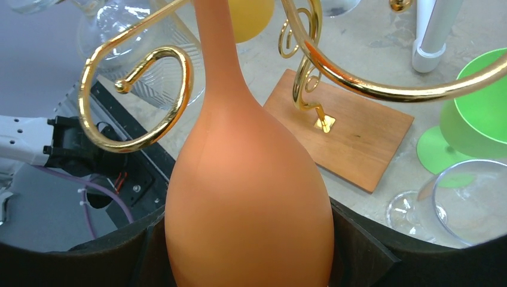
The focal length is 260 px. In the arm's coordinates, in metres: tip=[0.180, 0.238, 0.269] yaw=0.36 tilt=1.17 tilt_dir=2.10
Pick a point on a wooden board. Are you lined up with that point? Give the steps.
Wooden board: pixel (353, 150)
Spot straight below the gripper: (255, 193)
Gap right in the picture ≈ 0.056 m
Gap up in the picture ≈ 0.089 m
Picture right, in the arm's axes = (cos(yaw), sin(yaw)) = (cos(0.36), sin(0.36)) = (0.936, 0.352)
Picture up, in the arm's axes = (-sin(yaw), cos(yaw)) = (-0.352, 0.936)
Move = gap right * picture right + gap up * picture up = 0.056 * (0.936, 0.352) + 0.089 * (-0.352, 0.936) = (0.021, 0.103) m
Goal = tip + move = (0.180, 0.238) + (0.021, 0.103) = (0.201, 0.341) m
Distance to move = sqrt(0.021^2 + 0.103^2) = 0.105 m
Lined up (within 0.02 m)? 0.105 >= 0.02, so no
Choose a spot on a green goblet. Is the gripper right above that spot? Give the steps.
Green goblet: pixel (469, 137)
Spot straight below the gripper: (255, 193)
Gap right in the picture ≈ 0.148 m
Gap up in the picture ≈ 0.053 m
Picture right, in the arm's axes = (cos(yaw), sin(yaw)) = (cos(0.36), sin(0.36)) = (0.936, 0.352)
Picture up, in the arm's axes = (-sin(yaw), cos(yaw)) = (-0.352, 0.936)
Move = gap right * picture right + gap up * picture up = 0.148 * (0.936, 0.352) + 0.053 * (-0.352, 0.936) = (0.120, 0.102) m
Goal = tip + move = (0.180, 0.238) + (0.120, 0.102) = (0.300, 0.340) m
Distance to move = sqrt(0.120^2 + 0.102^2) = 0.157 m
Lined up (within 0.02 m)? 0.157 >= 0.02, so no
